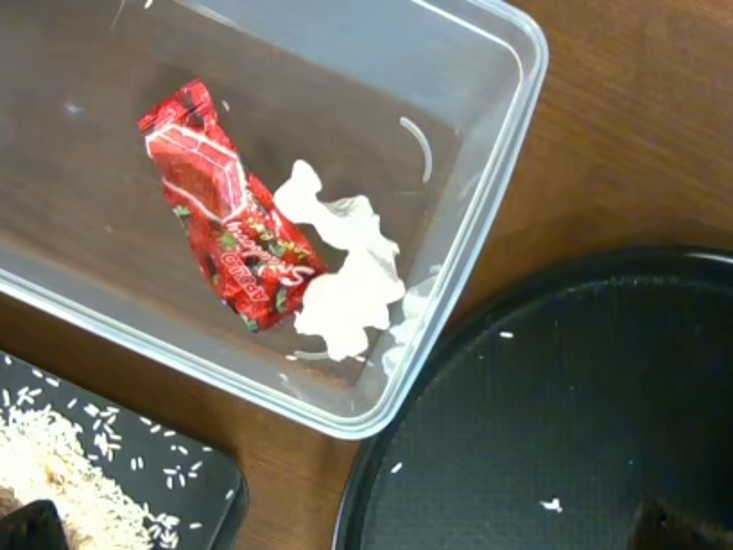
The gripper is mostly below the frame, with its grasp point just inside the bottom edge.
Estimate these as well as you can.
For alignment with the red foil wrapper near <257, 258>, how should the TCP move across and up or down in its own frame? Left 5.1 centimetres and down 3.4 centimetres.
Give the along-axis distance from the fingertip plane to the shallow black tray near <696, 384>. Around 20.8 centimetres.
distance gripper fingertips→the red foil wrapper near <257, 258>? Around 23.3 centimetres.
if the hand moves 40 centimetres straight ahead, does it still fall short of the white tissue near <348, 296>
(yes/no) No.
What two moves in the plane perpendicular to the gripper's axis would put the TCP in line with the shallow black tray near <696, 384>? Right 19.4 centimetres and down 10.2 centimetres.
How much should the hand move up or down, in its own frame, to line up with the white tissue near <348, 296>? Down 4.5 centimetres.
